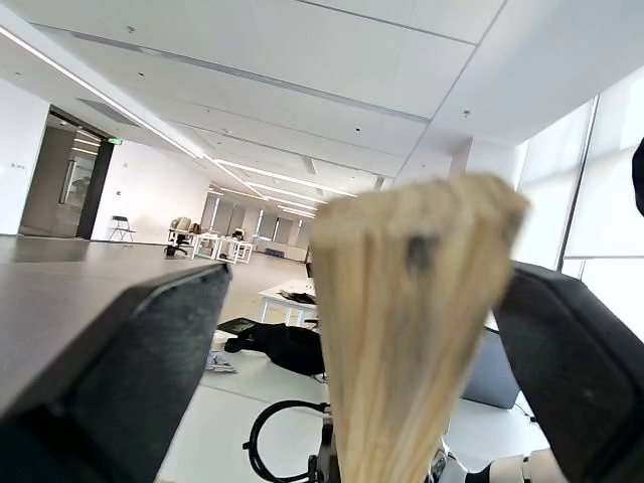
(1) What's the depth to the point at (204, 359)?
Solution: Depth: 8.4 centimeters.
(2) How far into the scene is the point at (377, 456), counting from the camera?
Solution: Estimated at 9.4 centimeters.
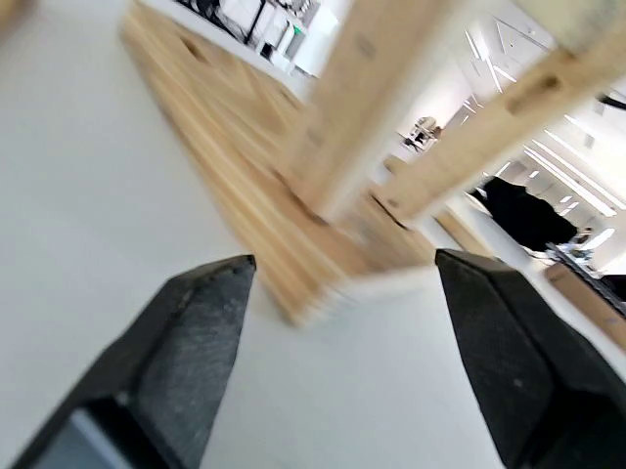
(3) What's the depth to the point at (486, 384)?
Solution: Depth: 6.9 centimeters.
(4) How far into the scene is the point at (239, 227), counting from the camera?
Solution: Estimated at 15.3 centimeters.
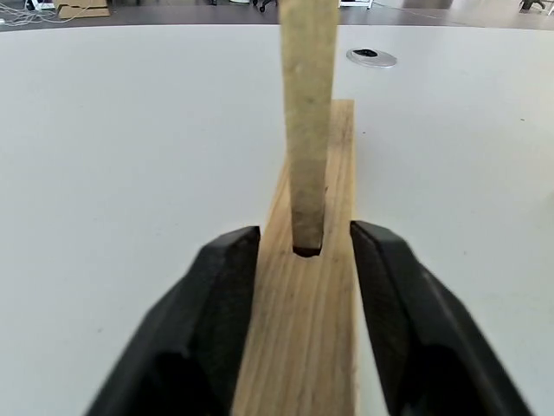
(5) What's the depth to the point at (289, 364)?
Solution: Depth: 8.2 centimeters.
(6) How far into the scene is the point at (298, 283), counting from the camera?
Solution: Estimated at 9.7 centimeters.
